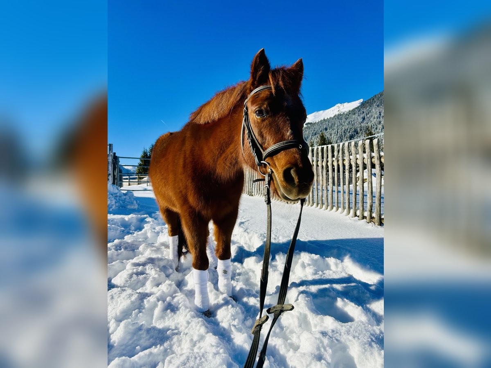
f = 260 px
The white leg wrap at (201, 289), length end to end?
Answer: about 0.22 m
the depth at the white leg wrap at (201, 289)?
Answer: about 1.38 m
